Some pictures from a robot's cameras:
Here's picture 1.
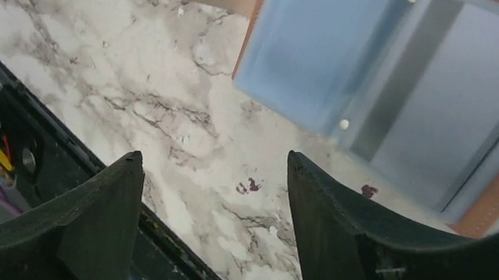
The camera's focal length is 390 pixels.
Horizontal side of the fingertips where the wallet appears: right
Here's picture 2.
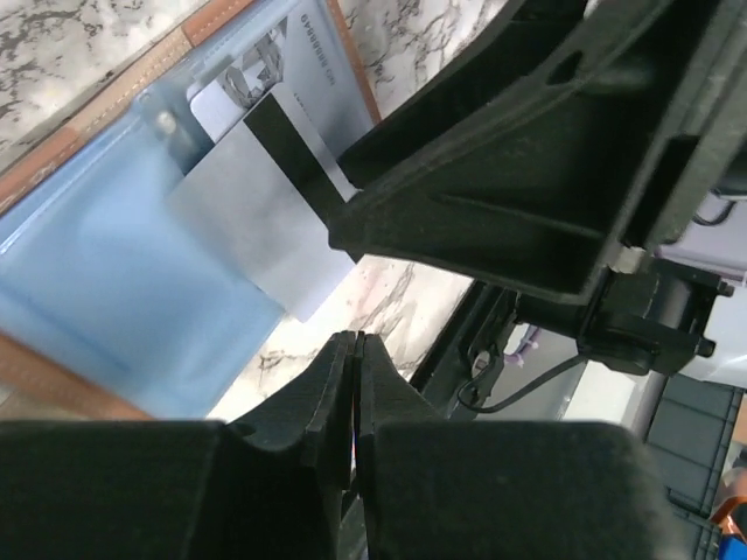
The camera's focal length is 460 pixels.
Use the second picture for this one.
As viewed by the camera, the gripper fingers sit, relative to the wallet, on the right.
